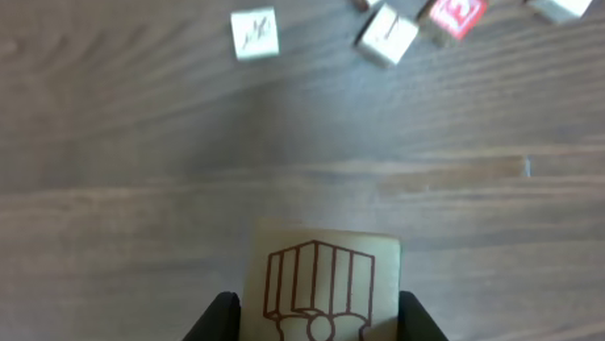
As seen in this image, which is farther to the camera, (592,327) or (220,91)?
(592,327)

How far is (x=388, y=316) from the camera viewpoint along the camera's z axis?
0.267ft

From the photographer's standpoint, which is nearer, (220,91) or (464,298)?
(220,91)

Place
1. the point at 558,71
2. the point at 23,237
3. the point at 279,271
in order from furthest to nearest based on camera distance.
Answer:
the point at 23,237 > the point at 558,71 > the point at 279,271

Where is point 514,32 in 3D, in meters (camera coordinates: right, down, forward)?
(0.163, -0.106, 0.324)

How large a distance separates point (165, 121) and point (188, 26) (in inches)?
2.99

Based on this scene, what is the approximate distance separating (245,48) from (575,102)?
26.0cm

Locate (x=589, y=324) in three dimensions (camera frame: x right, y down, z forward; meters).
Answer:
(0.250, 0.134, 0.369)

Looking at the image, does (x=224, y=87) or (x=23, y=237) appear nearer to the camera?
(x=224, y=87)

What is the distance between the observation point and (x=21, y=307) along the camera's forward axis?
1.218ft

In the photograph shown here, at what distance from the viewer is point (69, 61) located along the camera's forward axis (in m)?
0.332

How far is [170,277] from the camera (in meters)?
0.365

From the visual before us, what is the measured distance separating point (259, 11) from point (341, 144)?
12.0 centimetres

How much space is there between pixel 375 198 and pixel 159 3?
0.745 feet

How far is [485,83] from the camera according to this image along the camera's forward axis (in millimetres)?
331

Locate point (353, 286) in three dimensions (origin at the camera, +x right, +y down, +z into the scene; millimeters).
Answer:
(10, 22, 83)

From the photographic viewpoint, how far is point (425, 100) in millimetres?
334

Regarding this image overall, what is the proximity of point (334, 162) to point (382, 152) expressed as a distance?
3.9 cm

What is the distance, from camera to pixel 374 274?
83 mm

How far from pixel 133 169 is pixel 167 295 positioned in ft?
0.369

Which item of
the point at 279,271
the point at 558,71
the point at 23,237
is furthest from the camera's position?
the point at 23,237

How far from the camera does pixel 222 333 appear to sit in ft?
0.249

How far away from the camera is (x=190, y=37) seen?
32.8 cm
